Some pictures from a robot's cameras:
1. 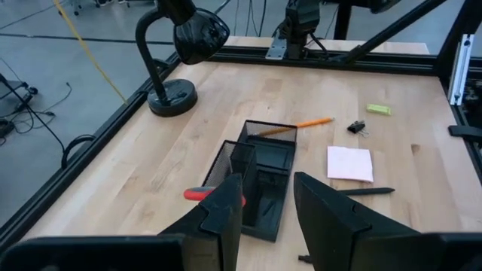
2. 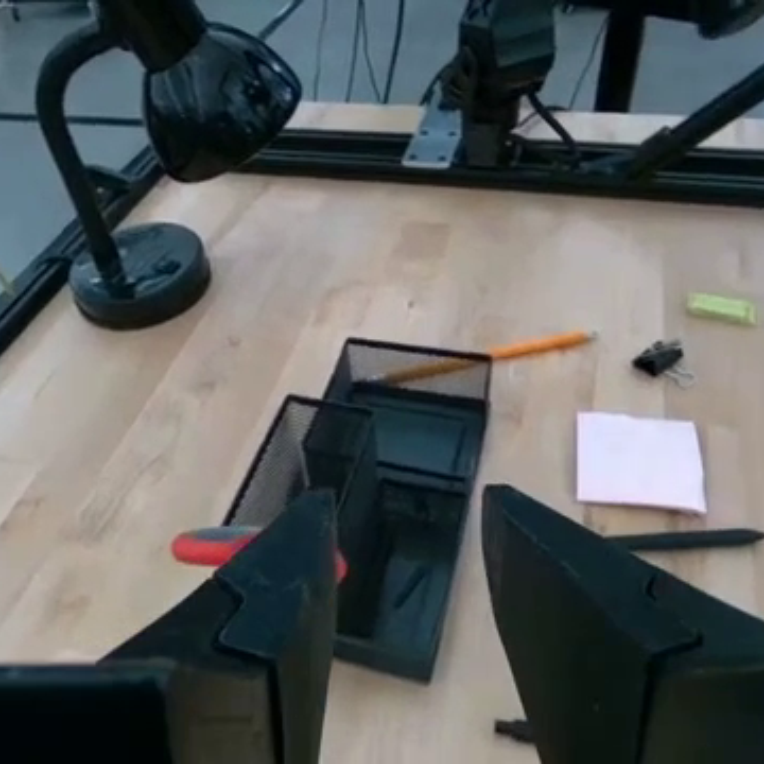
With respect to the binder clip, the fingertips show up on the left side of the frame.
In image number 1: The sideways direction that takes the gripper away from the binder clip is left.
